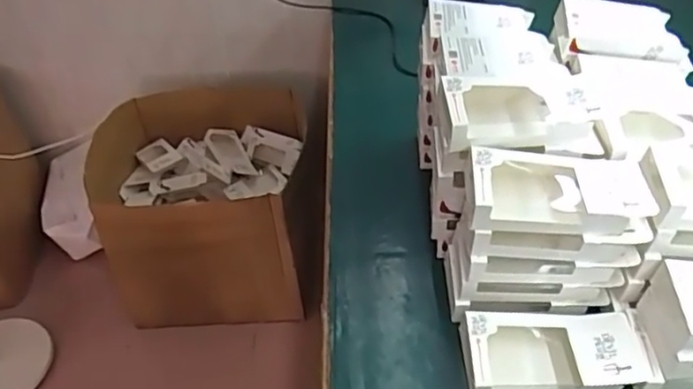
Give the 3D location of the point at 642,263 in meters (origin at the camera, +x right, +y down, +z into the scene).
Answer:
(0.335, 0.078, 0.708)

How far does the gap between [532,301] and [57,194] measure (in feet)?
5.062

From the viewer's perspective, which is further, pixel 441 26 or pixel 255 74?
pixel 255 74

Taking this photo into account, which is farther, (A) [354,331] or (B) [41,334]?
(B) [41,334]

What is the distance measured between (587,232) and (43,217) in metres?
1.679

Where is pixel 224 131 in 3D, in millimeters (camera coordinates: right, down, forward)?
(-363, -189, 1866)

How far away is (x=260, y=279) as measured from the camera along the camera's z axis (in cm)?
166.1

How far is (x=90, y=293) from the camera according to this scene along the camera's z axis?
5.885ft

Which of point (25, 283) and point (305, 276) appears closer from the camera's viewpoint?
point (305, 276)

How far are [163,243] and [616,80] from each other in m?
1.090

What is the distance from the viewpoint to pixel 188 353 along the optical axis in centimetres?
166.5

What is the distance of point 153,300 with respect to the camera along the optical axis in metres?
1.747

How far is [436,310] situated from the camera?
0.820 m

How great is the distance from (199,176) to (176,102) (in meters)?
0.218

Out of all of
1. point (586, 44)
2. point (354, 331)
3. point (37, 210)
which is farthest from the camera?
point (37, 210)

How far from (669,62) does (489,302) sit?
0.423 metres

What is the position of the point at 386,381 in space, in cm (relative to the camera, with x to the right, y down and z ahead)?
(4.7, 22.0, 73.6)

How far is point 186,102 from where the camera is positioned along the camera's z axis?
5.807 feet

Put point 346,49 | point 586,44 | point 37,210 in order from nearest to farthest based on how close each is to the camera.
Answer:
point 586,44 → point 346,49 → point 37,210

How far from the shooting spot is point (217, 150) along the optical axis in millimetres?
1837

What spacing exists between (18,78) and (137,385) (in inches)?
40.01

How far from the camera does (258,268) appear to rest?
64.75 inches

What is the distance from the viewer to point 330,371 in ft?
2.462
